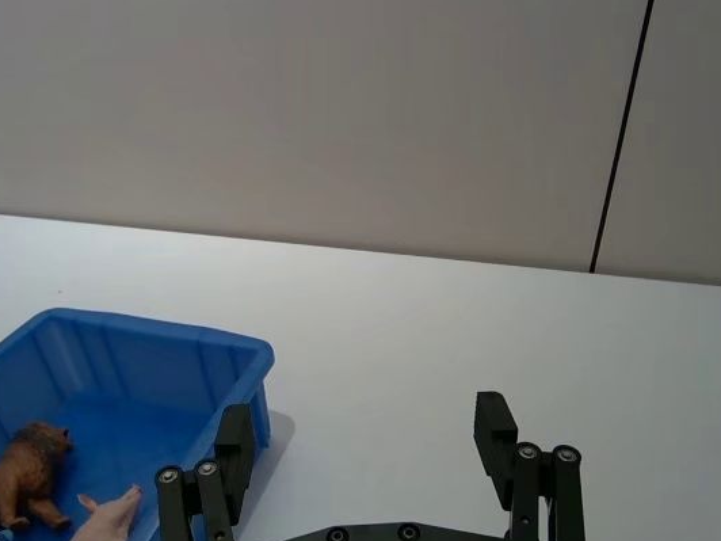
Pick the nearer of the box @ (136, 346) and the spot at pixel (419, 341). the box @ (136, 346)
Say the depth of the spot at pixel (117, 38). No need to be exact. around 53 cm
closest to cam between the spot at pixel (419, 65) and the spot at pixel (38, 279)? the spot at pixel (419, 65)
